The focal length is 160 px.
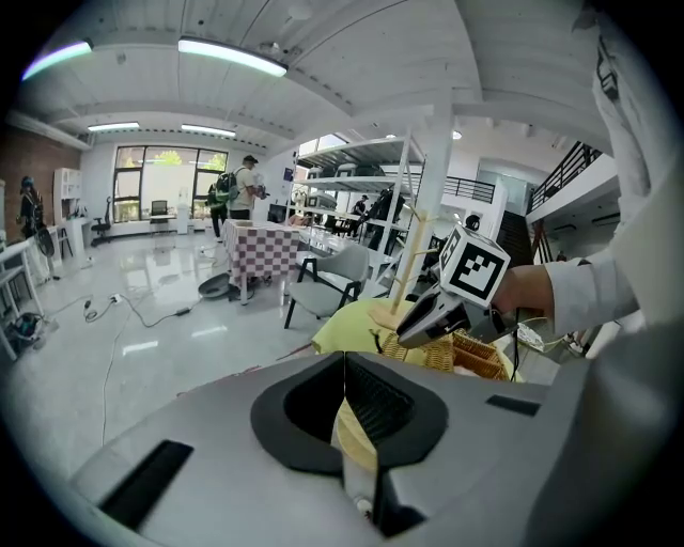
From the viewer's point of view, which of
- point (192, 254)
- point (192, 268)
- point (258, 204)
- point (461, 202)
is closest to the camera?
point (192, 268)

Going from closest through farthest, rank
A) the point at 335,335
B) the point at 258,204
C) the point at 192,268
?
the point at 335,335, the point at 192,268, the point at 258,204

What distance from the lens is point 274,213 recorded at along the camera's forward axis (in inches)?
191.43

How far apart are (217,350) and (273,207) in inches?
192.92

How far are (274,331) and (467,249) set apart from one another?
1.444 meters

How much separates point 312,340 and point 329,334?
0.141 ft

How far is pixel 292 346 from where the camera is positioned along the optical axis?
117.9 centimetres

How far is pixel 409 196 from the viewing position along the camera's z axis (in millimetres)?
1728

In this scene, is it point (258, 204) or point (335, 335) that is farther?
point (258, 204)

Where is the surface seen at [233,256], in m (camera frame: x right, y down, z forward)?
(-0.959, -0.137, 1.249)

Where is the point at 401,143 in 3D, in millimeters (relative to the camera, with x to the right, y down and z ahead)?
(566, -1266, 1284)

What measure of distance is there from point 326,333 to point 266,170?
5.833 metres

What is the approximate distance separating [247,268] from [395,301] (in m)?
1.379

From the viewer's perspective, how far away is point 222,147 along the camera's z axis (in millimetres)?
3271

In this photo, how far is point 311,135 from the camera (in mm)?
2879

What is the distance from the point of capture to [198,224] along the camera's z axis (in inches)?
146.34

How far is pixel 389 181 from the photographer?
1366mm

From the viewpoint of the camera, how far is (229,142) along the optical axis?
3288mm

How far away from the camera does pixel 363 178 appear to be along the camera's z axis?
1555 mm

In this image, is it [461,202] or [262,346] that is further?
[461,202]

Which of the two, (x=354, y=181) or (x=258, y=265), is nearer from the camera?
(x=258, y=265)

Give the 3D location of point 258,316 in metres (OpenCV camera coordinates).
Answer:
(-0.804, 0.418, 1.392)

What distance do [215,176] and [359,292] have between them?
5.506m
